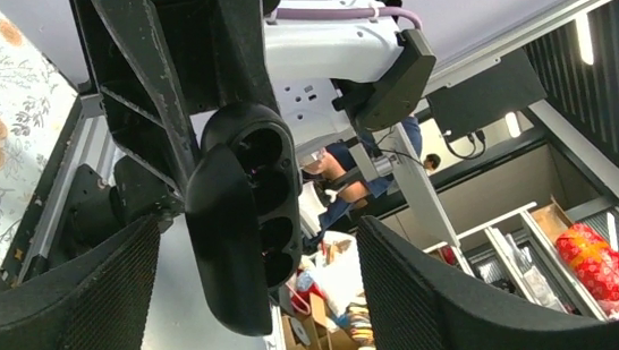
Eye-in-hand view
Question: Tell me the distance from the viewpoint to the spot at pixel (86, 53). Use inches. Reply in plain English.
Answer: The spot at pixel (86, 53) has a depth from the camera of 7 in.

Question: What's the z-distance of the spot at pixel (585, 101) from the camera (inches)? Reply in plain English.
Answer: The spot at pixel (585, 101) is at a depth of 174 in.

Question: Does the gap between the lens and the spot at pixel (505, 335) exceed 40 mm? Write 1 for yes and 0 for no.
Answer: 1

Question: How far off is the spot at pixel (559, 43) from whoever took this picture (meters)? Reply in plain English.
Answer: Measured from the camera, the spot at pixel (559, 43) is 4.37 m away.

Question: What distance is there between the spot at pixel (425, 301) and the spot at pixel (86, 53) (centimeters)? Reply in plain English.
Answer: A string stretched from the spot at pixel (425, 301) to the spot at pixel (86, 53) would measure 16 cm.

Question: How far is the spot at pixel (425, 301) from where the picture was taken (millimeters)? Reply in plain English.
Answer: Looking through the camera, the spot at pixel (425, 301) is about 92 mm away.

